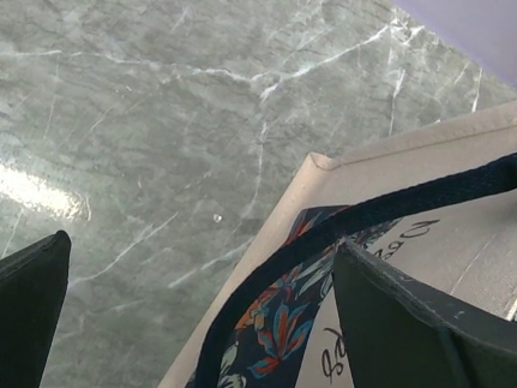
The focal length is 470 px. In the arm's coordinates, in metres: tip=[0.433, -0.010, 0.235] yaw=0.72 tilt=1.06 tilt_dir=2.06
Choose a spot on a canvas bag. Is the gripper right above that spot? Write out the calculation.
Canvas bag: pixel (492, 240)
Where the gripper would land: (102, 251)
Offset right in the picture ≈ 0.105 m
Offset up in the picture ≈ 0.004 m
Picture right, in the arm's axes = (cos(yaw), sin(yaw)) = (cos(0.72), sin(0.72)) = (0.752, 0.659)
Picture up, in the arm's axes = (-sin(yaw), cos(yaw)) = (-0.659, 0.752)
Move = offset right × picture right + offset up × picture up = 0.105 × (0.752, 0.659) + 0.004 × (-0.659, 0.752) = (0.076, 0.072) m
Goal = tip + move = (0.433, -0.010) + (0.076, 0.072) = (0.509, 0.062) m
Distance to move = √(0.076² + 0.072²) = 0.105 m
Lined up (within 0.02 m)? 0.105 ≥ 0.02, so no
